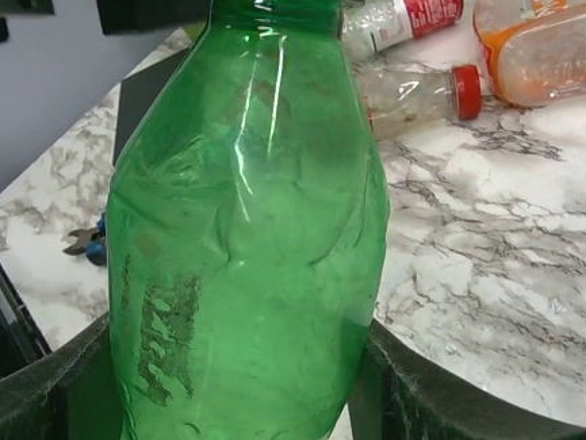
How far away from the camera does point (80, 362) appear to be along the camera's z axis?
99mm

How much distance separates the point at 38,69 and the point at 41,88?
1.00 inches

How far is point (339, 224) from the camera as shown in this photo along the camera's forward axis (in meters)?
0.096

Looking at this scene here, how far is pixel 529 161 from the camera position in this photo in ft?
1.311

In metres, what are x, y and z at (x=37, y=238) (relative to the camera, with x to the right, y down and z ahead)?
(-0.290, 0.021, 0.583)

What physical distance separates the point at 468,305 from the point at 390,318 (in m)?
0.052

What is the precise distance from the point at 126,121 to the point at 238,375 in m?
0.556

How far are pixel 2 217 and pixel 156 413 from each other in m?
0.637

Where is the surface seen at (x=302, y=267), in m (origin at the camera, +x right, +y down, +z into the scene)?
(0.002, 0.008, 0.094)

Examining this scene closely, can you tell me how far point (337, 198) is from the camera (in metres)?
0.095

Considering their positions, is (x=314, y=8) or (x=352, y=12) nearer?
(x=314, y=8)

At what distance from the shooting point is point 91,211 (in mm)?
572

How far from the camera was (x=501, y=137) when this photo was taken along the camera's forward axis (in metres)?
0.423

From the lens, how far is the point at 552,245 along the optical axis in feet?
1.162

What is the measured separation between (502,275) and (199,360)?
0.303m

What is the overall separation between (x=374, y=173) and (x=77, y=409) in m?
0.068

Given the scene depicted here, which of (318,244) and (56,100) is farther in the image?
(56,100)

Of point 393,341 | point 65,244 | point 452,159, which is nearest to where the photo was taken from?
point 393,341

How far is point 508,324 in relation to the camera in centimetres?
33.4

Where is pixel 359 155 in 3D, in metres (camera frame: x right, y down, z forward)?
(0.012, -0.012, 0.098)

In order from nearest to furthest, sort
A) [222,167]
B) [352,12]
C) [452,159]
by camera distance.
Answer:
[222,167] → [452,159] → [352,12]

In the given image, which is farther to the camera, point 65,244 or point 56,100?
point 56,100

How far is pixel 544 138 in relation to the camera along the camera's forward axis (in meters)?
0.408
